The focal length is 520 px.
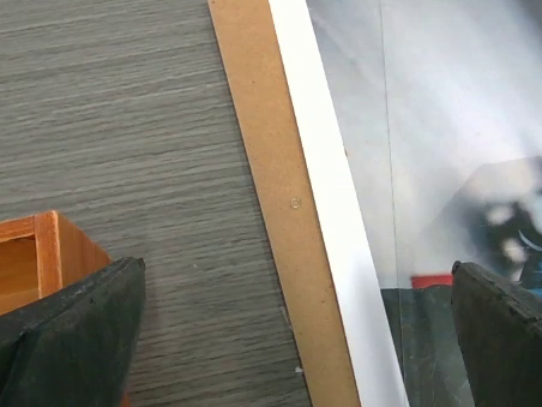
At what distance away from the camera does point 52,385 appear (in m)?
0.10

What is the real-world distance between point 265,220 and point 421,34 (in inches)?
4.36

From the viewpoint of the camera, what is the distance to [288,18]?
0.23 meters

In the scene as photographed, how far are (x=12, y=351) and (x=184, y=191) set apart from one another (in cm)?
12.4

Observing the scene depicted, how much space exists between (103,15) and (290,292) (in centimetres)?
15.5

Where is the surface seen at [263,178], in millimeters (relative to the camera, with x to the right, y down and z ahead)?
(-3, -10, 205)

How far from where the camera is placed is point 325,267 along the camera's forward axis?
0.621 feet

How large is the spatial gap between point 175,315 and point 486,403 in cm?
11.0

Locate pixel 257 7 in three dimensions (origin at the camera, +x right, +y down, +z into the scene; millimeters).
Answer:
(-6, -88, 236)

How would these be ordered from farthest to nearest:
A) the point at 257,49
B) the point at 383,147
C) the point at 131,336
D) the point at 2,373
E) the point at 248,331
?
the point at 257,49 > the point at 383,147 > the point at 248,331 > the point at 131,336 > the point at 2,373

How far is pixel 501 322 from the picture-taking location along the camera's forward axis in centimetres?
10.9

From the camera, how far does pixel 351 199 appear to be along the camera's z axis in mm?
199

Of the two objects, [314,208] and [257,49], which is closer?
[314,208]

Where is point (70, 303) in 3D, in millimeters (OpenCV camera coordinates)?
(-42, 21, 111)

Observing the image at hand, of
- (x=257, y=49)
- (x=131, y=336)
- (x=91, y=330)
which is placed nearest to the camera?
(x=91, y=330)

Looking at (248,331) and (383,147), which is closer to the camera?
(248,331)

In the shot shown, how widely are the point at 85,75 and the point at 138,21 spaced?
1.40 inches

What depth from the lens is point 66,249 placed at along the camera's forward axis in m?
0.15

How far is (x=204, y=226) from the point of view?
0.658 feet

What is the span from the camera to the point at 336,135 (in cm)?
21.0

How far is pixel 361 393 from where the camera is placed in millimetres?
171

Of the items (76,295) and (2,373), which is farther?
(76,295)

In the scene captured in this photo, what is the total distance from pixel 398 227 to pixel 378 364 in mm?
51
